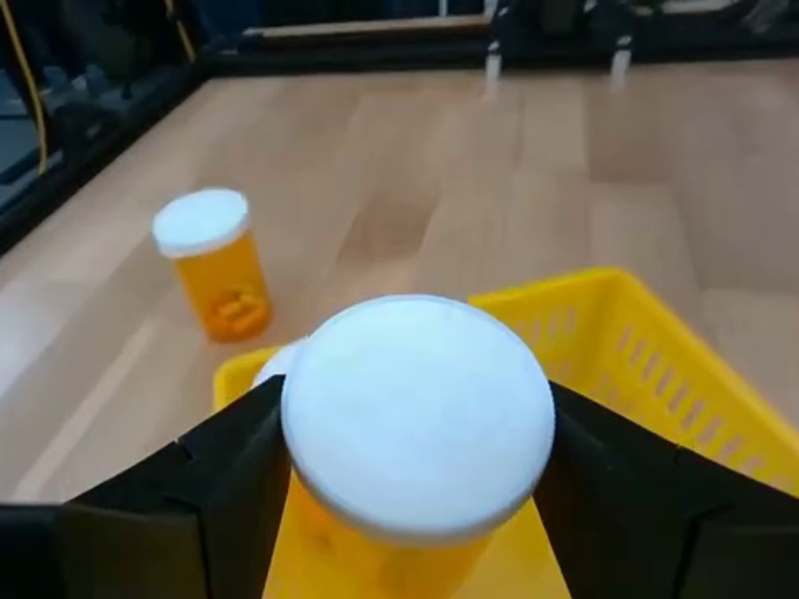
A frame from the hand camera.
Edge to edge, the white cap at 418,396 spans 40 millimetres.
Given the white cap at 418,396 and the basket, the farther one from the lens is the basket.
